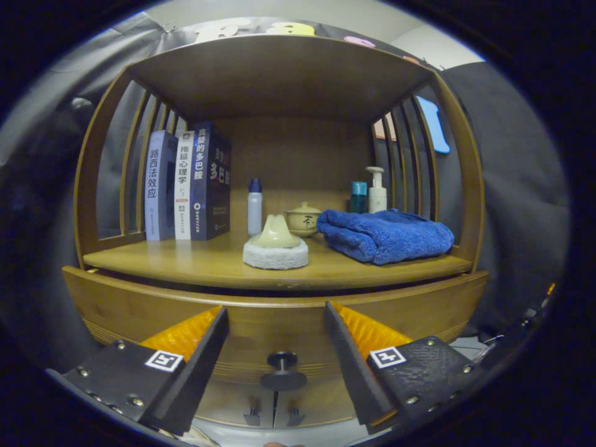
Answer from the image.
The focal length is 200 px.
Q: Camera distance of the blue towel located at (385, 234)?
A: 21.1 cm
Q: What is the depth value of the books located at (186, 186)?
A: 33.3 cm
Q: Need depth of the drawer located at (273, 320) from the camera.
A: 13.8 cm
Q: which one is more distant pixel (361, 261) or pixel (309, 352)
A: Pixel (361, 261)
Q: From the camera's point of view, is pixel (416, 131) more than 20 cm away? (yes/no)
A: Yes
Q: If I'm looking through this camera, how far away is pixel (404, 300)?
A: 14.7 cm
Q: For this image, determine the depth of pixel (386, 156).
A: 48.5 cm
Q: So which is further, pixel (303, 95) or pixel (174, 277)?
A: Pixel (303, 95)
